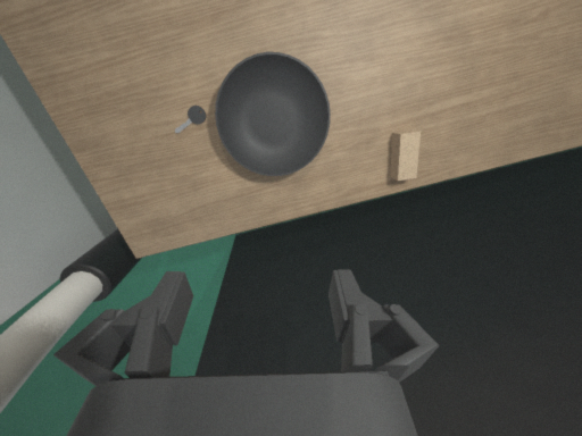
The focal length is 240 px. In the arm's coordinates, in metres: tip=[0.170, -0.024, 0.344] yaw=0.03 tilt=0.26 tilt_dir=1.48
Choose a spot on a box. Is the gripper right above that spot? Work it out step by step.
Box: pixel (405, 154)
Where the gripper would land: (267, 168)
Error right in the picture ~ 0.226 m
Error up in the picture ~ 0.025 m
Picture right, in the arm's axes = (cos(yaw), sin(yaw)) = (cos(0.03), sin(0.03)) = (1.000, 0.030)
Picture up, in the arm's axes = (-sin(yaw), cos(yaw)) = (-0.030, 1.000)
Move = error right * picture right + error up * picture up = 0.226 * (1.000, 0.030) + 0.025 * (-0.030, 1.000) = (0.225, 0.032) m
New position = tip + move = (0.170, -0.024) + (0.225, 0.032) = (0.395, 0.008) m
Distance to move = sqrt(0.225**2 + 0.032**2) = 0.227 m
Lined up (within 0.02 m)? 0.227 >= 0.02, so no
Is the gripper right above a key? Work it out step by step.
Key: pixel (193, 117)
Where the gripper would land: (267, 168)
Error right in the picture ~ -0.115 m
Error up in the picture ~ 0.074 m
Picture right, in the arm's axes = (cos(yaw), sin(yaw)) = (cos(0.03), sin(0.03)) = (1.000, 0.030)
Picture up, in the arm's axes = (-sin(yaw), cos(yaw)) = (-0.030, 1.000)
Move = error right * picture right + error up * picture up = -0.115 * (1.000, 0.030) + 0.074 * (-0.030, 1.000) = (-0.117, 0.071) m
New position = tip + move = (0.170, -0.024) + (-0.117, 0.071) = (0.053, 0.047) m
Distance to move = sqrt((-0.117)**2 + 0.071**2) = 0.137 m
Lined up (within 0.02 m)? 0.137 >= 0.02, so no
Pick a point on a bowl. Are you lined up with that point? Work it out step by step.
Bowl: pixel (272, 114)
Where the gripper would land: (267, 168)
Error right in the picture ~ 0.007 m
Error up in the picture ~ 0.082 m
Picture right, in the arm's axes = (cos(yaw), sin(yaw)) = (cos(0.03), sin(0.03)) = (1.000, 0.030)
Picture up, in the arm's axes = (-sin(yaw), cos(yaw)) = (-0.030, 1.000)
Move = error right * picture right + error up * picture up = 0.007 * (1.000, 0.030) + 0.082 * (-0.030, 1.000) = (0.005, 0.082) m
New position = tip + move = (0.170, -0.024) + (0.005, 0.082) = (0.175, 0.058) m
Distance to move = sqrt(0.005**2 + 0.082**2) = 0.082 m
Lined up (within 0.02 m)? 0.082 >= 0.02, so no
